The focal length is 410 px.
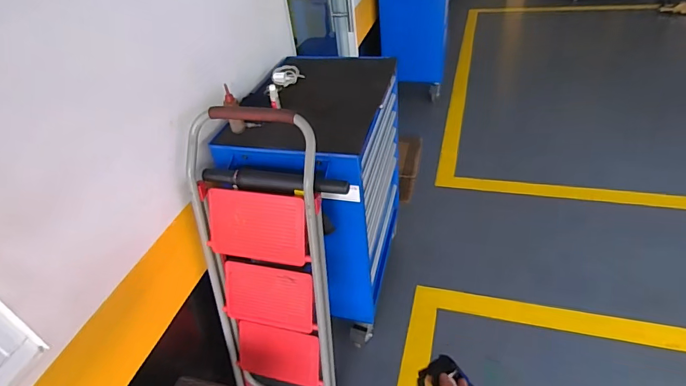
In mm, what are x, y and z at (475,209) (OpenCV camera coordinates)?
(727, 90, 2232)

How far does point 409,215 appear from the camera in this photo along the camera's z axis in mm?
2294

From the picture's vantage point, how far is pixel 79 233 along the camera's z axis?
0.866 m

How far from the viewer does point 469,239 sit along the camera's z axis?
87.71 inches

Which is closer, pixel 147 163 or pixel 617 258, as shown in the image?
pixel 147 163

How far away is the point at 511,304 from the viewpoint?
174.2cm

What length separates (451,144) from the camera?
2537 mm

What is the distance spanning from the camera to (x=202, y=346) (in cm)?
130.5

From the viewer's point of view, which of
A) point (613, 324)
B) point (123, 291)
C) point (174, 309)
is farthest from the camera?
point (613, 324)

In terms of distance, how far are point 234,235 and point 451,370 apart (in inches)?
30.02

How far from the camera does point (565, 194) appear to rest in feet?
6.846

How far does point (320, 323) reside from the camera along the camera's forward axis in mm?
1195

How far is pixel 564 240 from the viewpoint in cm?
206.0

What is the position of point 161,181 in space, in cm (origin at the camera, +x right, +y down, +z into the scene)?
(-47.3, -2.9, 105.8)

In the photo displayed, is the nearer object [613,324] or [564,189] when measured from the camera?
[613,324]

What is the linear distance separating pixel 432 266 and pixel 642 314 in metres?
0.966

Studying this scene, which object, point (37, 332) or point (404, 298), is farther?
point (404, 298)

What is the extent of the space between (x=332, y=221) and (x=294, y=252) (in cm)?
16.5

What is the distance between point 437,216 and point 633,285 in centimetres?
95.2

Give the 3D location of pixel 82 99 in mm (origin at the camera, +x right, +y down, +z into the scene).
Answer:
(-574, -205, 894)

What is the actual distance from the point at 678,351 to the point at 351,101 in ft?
4.889

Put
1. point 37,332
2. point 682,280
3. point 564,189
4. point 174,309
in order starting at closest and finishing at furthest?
point 37,332, point 174,309, point 682,280, point 564,189

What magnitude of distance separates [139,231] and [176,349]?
391 millimetres
